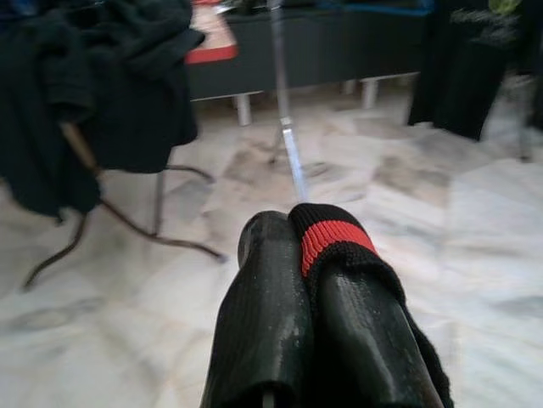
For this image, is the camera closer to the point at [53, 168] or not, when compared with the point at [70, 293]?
Yes
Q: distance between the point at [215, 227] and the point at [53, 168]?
roughly 71.0 centimeters
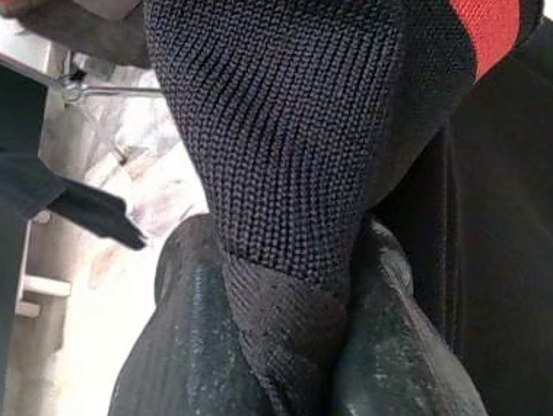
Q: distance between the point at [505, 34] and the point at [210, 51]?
roughly 5.1 centimeters
